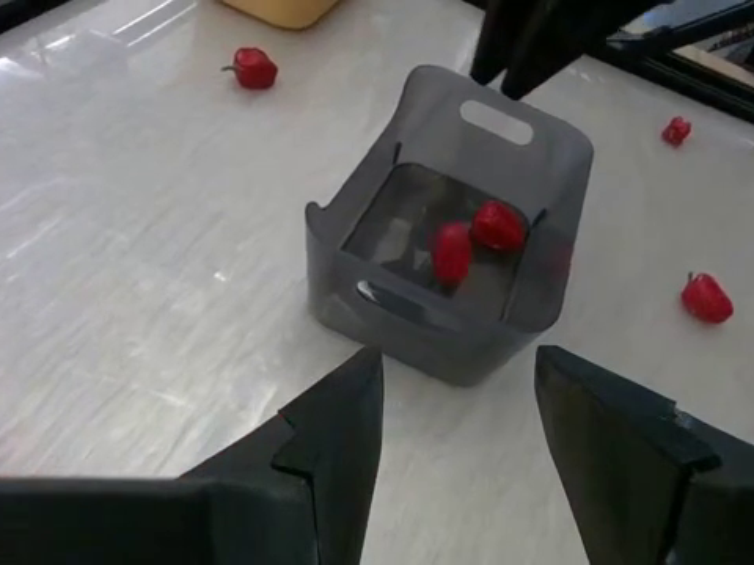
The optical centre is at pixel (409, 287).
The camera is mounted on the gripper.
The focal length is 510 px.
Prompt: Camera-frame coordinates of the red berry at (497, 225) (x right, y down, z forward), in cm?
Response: (6.2, -4.5, 36.2)

